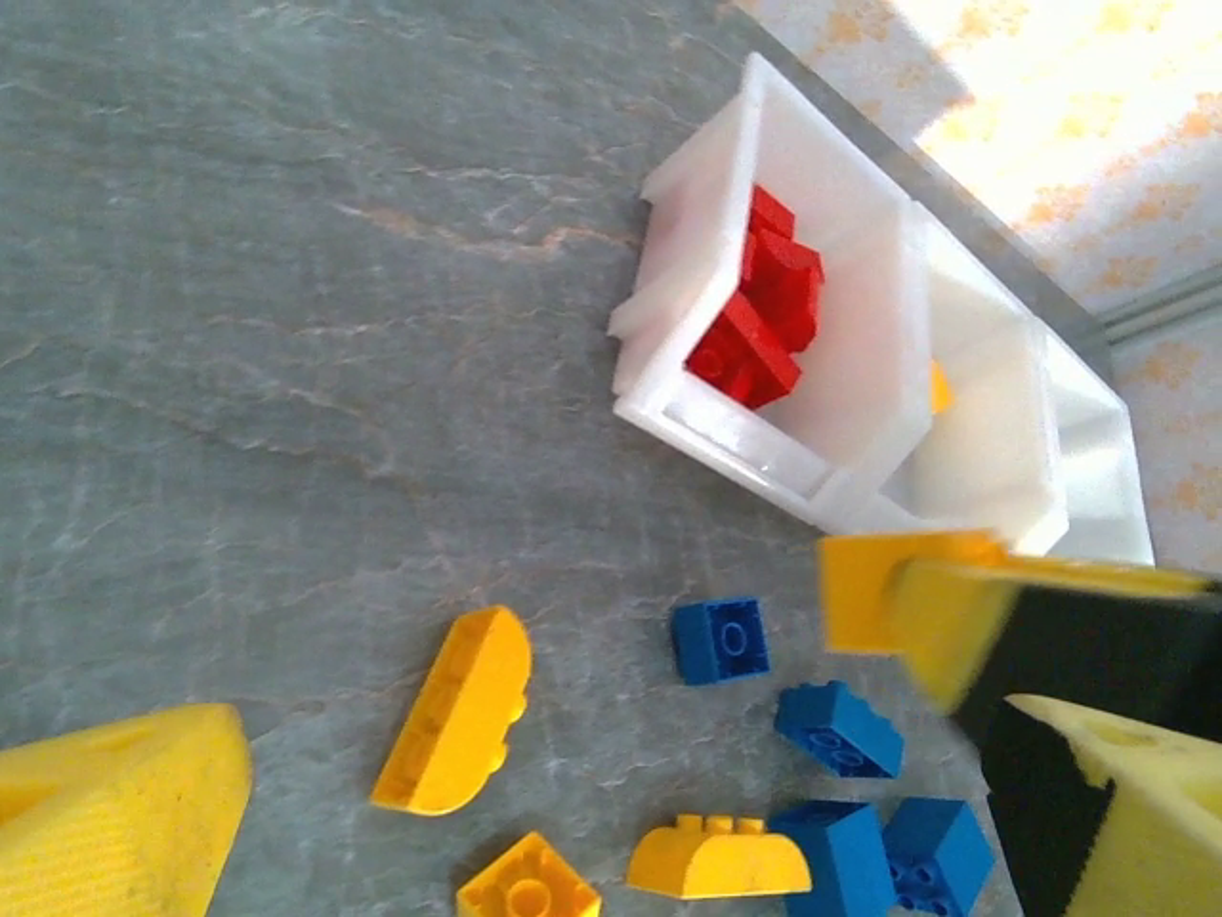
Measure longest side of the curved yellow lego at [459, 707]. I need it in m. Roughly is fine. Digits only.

0.06

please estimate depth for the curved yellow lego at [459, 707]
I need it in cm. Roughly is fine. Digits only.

22

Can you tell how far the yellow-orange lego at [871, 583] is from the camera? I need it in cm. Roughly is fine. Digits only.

21

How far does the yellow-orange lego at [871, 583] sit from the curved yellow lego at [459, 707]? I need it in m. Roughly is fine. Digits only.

0.12

